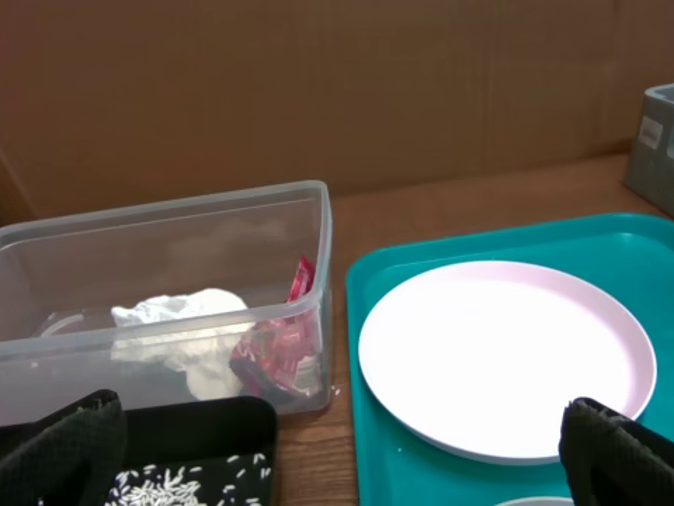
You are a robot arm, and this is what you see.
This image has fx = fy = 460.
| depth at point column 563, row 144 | 0.583 m |
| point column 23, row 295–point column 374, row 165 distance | 0.415 m |
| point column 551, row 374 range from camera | 0.292 m |
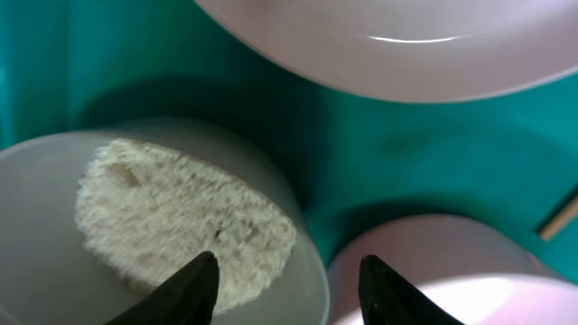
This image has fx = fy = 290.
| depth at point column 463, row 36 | 0.094 m |
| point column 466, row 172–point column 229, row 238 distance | 0.108 m |
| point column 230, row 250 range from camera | 0.134 m |
